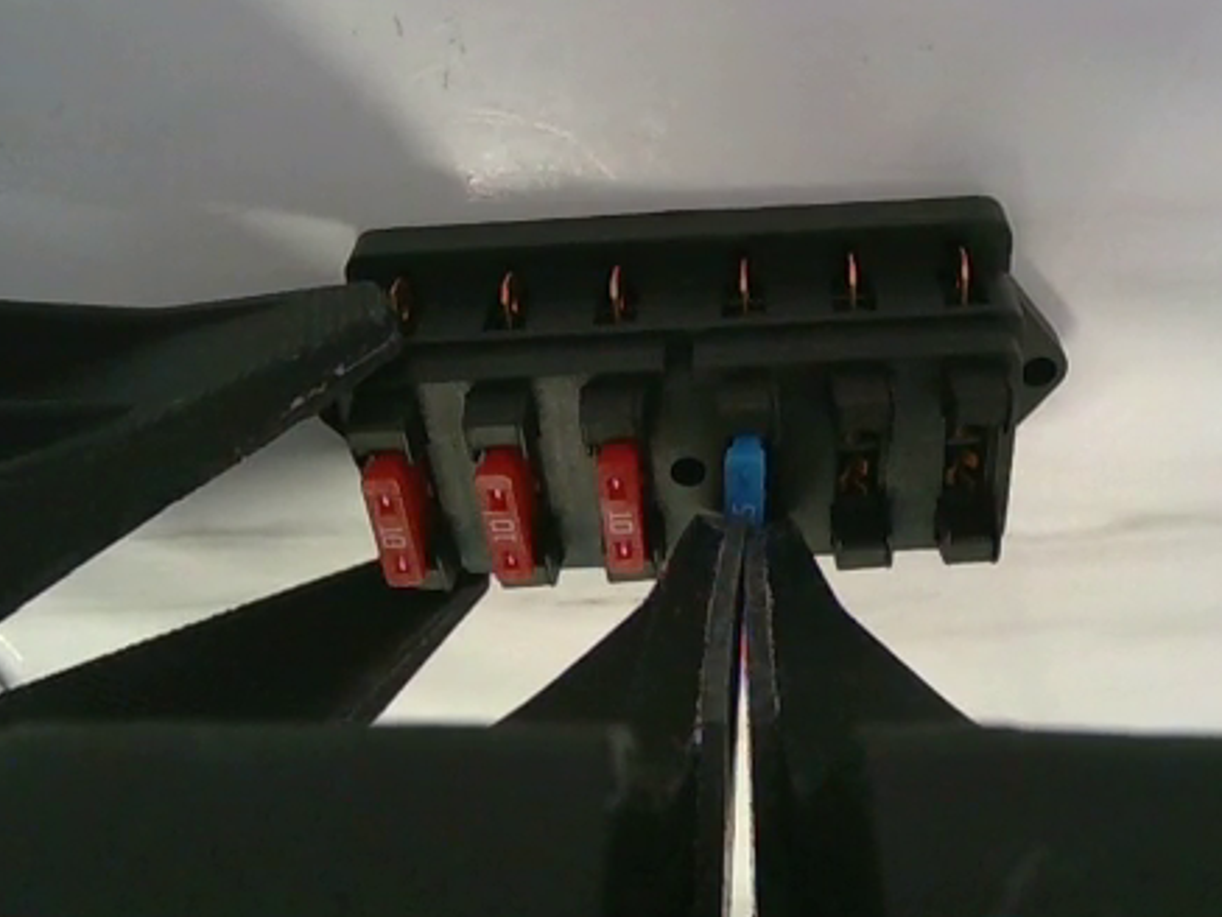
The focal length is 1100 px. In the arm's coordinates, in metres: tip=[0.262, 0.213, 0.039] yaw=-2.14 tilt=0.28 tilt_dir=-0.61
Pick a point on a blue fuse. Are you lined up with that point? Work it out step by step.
Blue fuse: pixel (745, 462)
Going straight down, the gripper lands at: (725, 406)
Error right in the image ≈ 0.003 m
Error up in the image ≈ 0.012 m, ignoring height (the point only appears below the landing spot because of the viewpoint)
Image right, in the arm's axes = (cos(yaw), sin(yaw)) = (cos(-2.14), sin(-2.14)) = (-0.539, -0.842)
Image up, in the arm's axes = (-sin(yaw), cos(yaw)) = (0.842, -0.539)
Move = error right * image right + error up * image up = 0.003 * (-0.539, -0.842) + 0.012 * (0.842, -0.539) = (0.008, -0.009) m
Target = tip + move = (0.262, 0.213) + (0.008, -0.009) = (0.270, 0.204) m
Distance to move = sqrt(0.008^2 + (-0.009)^2) = 0.012 m
Lined up (within 0.02 m)? 0.012 < 0.02, so yes
